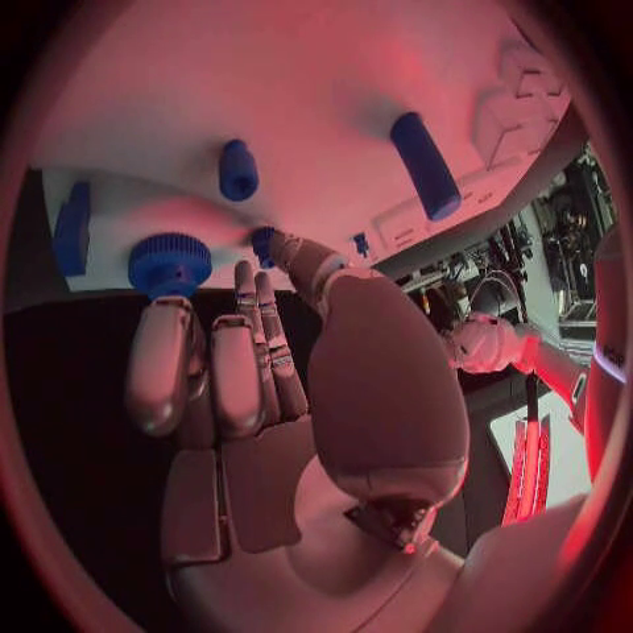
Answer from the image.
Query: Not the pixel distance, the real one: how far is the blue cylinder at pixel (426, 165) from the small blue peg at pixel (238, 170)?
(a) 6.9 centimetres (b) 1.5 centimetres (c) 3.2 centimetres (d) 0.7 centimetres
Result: (a)
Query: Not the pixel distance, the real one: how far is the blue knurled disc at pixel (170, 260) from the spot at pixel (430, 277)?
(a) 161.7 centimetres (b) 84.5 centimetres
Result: (a)
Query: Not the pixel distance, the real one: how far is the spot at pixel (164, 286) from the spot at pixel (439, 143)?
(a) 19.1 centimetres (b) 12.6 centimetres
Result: (a)
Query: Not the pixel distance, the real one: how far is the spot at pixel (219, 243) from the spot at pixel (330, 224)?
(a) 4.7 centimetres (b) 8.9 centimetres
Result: (b)
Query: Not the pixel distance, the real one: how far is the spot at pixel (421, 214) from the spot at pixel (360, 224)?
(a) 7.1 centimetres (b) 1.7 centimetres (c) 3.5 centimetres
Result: (a)
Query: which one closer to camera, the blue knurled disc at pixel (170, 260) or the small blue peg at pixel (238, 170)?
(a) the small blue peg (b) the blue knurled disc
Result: (a)
